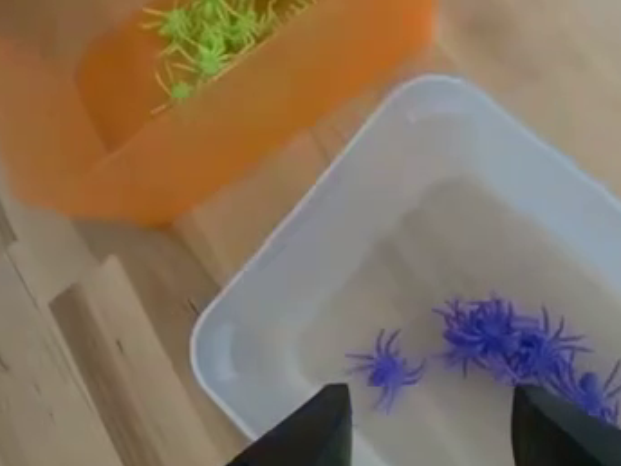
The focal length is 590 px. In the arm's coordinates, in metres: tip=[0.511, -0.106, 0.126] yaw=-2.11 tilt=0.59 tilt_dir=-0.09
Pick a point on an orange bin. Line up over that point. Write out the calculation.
Orange bin: at (266, 127)
Spot straight below the gripper: (502, 404)
Error right in the picture ~ -0.091 m
Error up in the picture ~ 0.113 m
Picture right, in the arm's axes = (cos(yaw), sin(yaw)) = (cos(-2.11), sin(-2.11)) = (-0.513, -0.858)
Picture up, in the arm's axes = (-sin(yaw), cos(yaw)) = (0.858, -0.513)
Move = error right * picture right + error up * picture up = -0.091 * (-0.513, -0.858) + 0.113 * (0.858, -0.513) = (0.144, 0.020) m
New position = tip + move = (0.511, -0.106) + (0.144, 0.020) = (0.655, -0.086) m
Length of the move = sqrt(0.144**2 + 0.020**2) = 0.145 m
Already lined up (within 0.02 m)? 0.145 >= 0.02, so no
